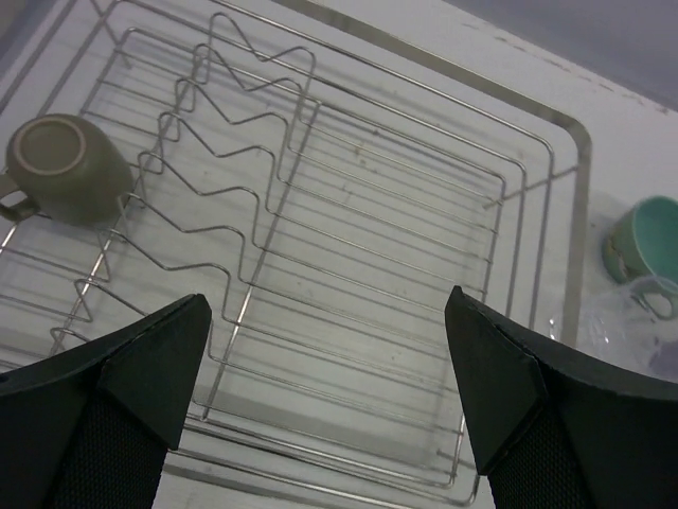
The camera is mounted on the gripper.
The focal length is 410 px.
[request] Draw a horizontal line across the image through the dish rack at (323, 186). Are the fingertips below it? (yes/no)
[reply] yes
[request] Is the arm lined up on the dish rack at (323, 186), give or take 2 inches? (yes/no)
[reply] no
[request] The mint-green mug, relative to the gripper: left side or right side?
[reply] right
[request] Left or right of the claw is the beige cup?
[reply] left
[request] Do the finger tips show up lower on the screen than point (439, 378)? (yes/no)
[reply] no
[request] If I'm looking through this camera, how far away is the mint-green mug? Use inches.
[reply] 16.6 inches
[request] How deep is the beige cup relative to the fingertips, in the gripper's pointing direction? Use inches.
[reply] 5.1 inches
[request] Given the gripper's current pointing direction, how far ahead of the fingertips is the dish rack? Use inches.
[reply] 8.7 inches
